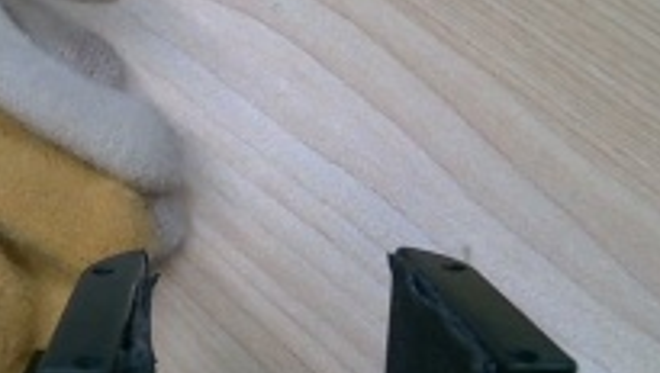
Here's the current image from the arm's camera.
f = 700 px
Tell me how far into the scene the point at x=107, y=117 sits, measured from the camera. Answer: 13.7 cm.
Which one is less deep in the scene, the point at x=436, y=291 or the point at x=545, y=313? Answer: The point at x=436, y=291.
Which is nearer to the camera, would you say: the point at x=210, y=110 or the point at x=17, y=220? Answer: The point at x=17, y=220.
